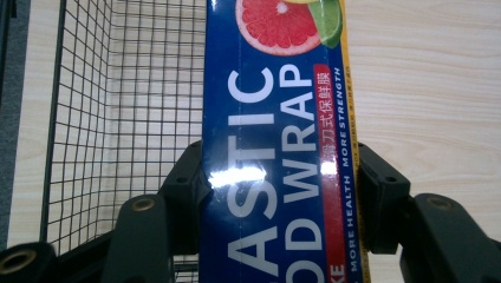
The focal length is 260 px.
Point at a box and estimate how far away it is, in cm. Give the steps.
Location: (280, 223)
Endpoints: (203, 141), (356, 141)
Span in pixels = 356 - 203 = 153 px
Actual span ≈ 4.9 cm
Distance = focal length · actual span / span in pixels = 260 · 4.9 / 153 = 8.3 cm
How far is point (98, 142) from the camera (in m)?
0.23
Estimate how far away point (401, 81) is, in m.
0.28
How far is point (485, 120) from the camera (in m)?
0.29
